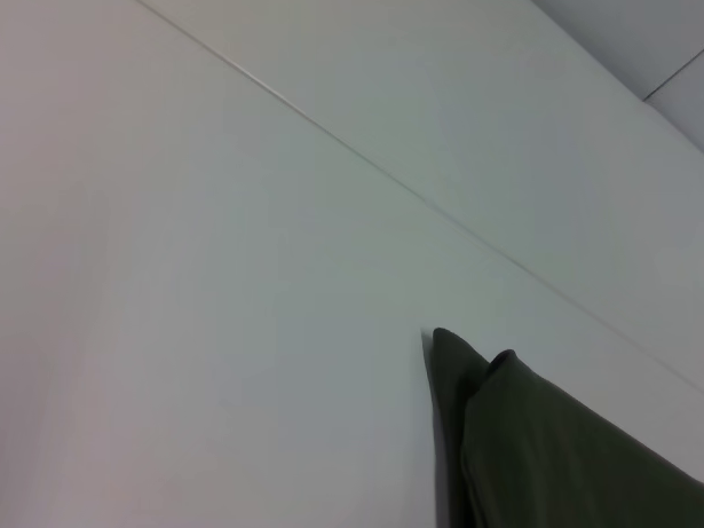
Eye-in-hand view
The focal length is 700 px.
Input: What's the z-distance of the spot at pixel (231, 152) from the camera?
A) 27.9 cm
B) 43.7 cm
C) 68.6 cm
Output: A
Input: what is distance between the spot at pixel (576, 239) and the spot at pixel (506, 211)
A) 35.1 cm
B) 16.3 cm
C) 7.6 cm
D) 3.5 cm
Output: C
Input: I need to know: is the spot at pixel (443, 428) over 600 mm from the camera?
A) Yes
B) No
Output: B
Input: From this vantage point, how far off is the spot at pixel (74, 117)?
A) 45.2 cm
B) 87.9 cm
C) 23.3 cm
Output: C
